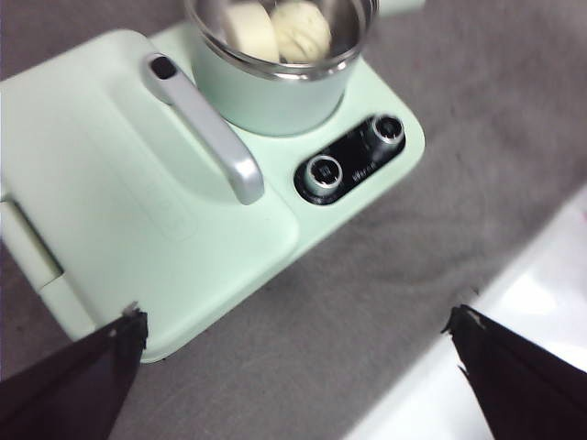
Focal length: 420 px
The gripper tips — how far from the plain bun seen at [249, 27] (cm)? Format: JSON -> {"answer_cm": 30.0}
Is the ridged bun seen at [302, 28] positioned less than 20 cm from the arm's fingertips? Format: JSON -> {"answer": false}
